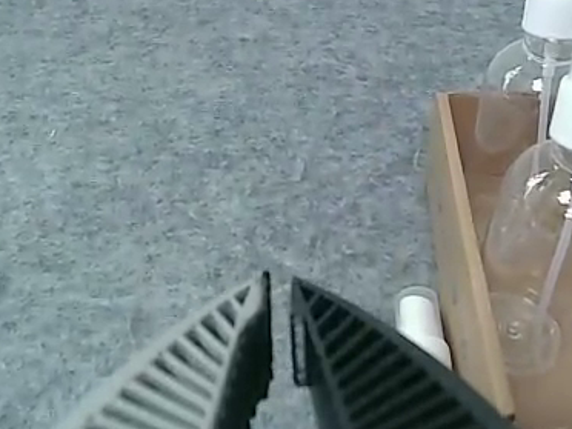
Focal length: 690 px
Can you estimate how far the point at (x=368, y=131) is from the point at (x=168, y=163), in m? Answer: It's about 0.113 m.
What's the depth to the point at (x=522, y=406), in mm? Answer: Roughly 284 mm from the viewpoint.
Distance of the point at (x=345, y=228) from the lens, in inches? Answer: Estimated at 13.6 in.
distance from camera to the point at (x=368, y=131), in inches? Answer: I'd say 15.6 in.
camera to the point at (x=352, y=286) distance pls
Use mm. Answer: It's 320 mm away.
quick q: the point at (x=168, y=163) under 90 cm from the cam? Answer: Yep.
